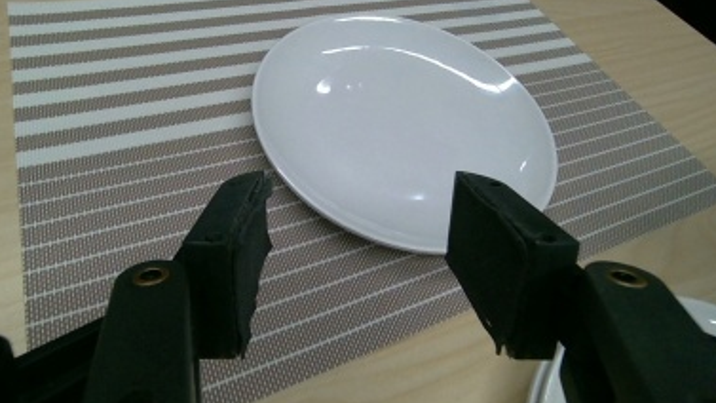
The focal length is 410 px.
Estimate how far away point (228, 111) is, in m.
0.27
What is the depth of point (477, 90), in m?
0.31
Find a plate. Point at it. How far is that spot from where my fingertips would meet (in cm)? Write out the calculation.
Where the fingertips would meet: pixel (360, 212), depth: about 11.4 cm
Plate: pixel (390, 109), depth: about 29.2 cm
Ahead = object depth - fingertip depth = 29.2 - 11.4 = 17.8 cm
Right of the fingertips: about 3.7 cm
Down from the fingertips: about -6.1 cm
Distance = sqrt(ahead^2 + right^2 + down^2) = sqrt(17.8^2 + 3.7^2 + (-6.1)^2) = 19.2 cm
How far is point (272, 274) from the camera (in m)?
0.21
